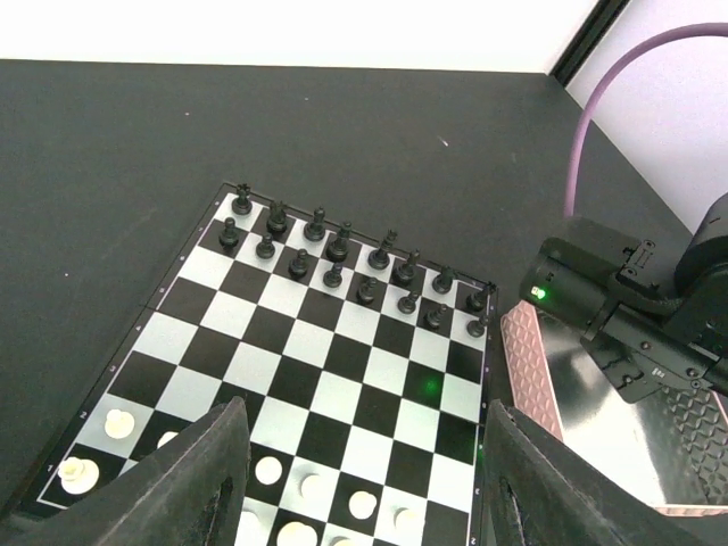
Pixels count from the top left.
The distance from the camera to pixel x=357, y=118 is 52.8 cm.
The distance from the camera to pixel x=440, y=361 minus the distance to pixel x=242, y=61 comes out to -18.3 cm.
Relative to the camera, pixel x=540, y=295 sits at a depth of 30.4 cm.
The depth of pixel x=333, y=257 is 38.3 cm.
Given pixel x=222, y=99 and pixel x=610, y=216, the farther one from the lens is pixel x=610, y=216.
